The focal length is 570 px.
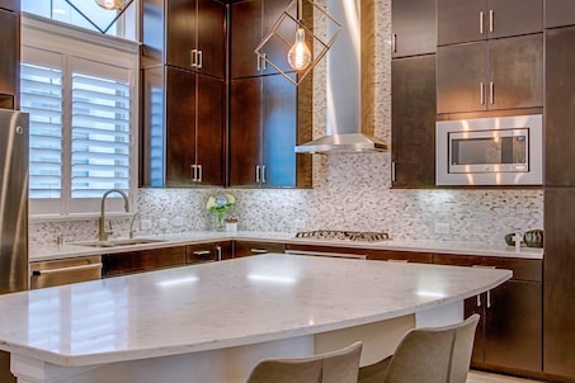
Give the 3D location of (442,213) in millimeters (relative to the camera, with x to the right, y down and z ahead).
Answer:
(1308, 188, 4913)

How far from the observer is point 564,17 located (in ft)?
13.0

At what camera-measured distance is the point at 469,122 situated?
4.32 m

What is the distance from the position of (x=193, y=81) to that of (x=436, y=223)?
2487 millimetres

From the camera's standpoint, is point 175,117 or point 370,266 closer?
point 370,266

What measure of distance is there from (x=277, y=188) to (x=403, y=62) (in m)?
1.62

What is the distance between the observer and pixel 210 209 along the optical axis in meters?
5.79

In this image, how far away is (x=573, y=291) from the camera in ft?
12.7

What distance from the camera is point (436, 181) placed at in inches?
178

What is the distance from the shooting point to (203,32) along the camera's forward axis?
17.4 feet

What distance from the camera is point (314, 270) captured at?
291 cm

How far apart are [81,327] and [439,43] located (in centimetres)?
364

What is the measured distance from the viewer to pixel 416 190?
5007 mm

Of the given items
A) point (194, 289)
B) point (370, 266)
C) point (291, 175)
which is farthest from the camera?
point (291, 175)

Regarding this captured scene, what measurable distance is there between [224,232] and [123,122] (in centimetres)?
149

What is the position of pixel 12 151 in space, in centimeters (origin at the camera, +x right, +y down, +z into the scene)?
(-163, -24, 333)

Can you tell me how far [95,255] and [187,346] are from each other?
100 inches

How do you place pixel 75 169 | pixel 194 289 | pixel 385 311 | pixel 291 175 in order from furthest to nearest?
pixel 291 175 > pixel 75 169 > pixel 194 289 > pixel 385 311

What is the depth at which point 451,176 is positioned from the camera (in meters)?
4.39

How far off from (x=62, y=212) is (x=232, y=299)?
2662 mm

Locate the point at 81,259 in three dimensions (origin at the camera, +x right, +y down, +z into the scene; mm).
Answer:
(-1374, 454, 3768)

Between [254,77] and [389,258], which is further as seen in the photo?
[254,77]
